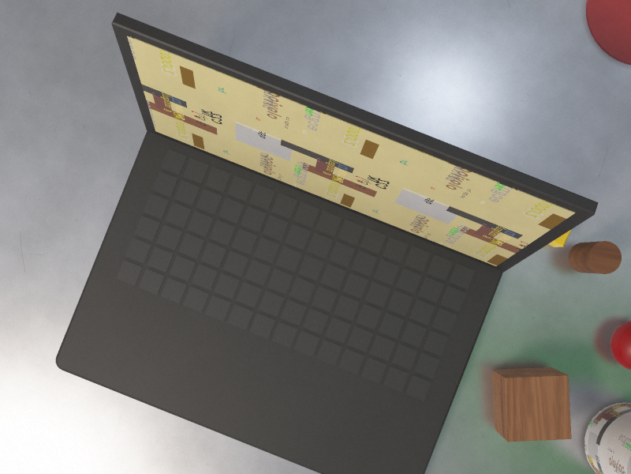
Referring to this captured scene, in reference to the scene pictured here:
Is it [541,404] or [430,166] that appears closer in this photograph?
[430,166]

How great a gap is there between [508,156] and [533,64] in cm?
7.8

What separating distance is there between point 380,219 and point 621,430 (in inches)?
9.33

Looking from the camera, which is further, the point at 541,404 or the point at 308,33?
the point at 308,33

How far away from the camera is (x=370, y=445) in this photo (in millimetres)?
691

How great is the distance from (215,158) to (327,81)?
0.364ft

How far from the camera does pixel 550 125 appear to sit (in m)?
0.709

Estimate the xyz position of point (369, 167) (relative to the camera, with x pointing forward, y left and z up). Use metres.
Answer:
(0.580, -0.036, 0.046)

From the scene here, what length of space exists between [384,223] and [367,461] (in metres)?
0.189

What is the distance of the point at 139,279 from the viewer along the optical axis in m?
0.694

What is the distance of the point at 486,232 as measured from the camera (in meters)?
0.617

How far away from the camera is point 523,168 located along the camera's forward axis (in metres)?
0.708

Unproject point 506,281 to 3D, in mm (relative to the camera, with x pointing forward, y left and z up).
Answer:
(706, -155, -36)

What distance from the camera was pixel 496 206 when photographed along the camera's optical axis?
1.838ft

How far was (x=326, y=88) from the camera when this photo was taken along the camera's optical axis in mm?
710

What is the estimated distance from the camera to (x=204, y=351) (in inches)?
27.27
